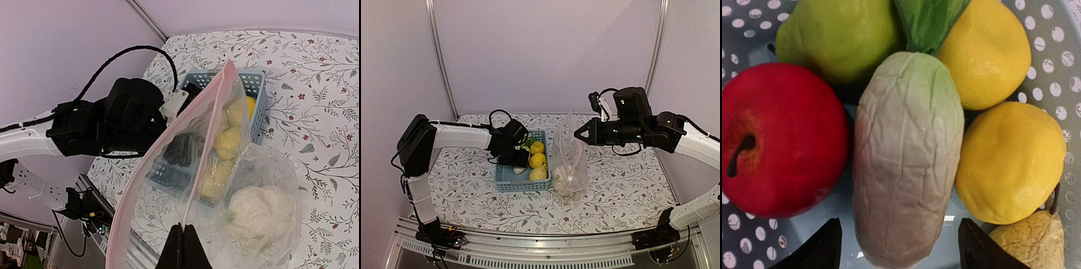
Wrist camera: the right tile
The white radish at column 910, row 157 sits 3 in from the camera.
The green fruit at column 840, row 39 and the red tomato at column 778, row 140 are 2 in apart.
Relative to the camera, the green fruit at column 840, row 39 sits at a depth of 3 in.
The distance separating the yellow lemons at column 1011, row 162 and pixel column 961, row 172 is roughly 1 in.
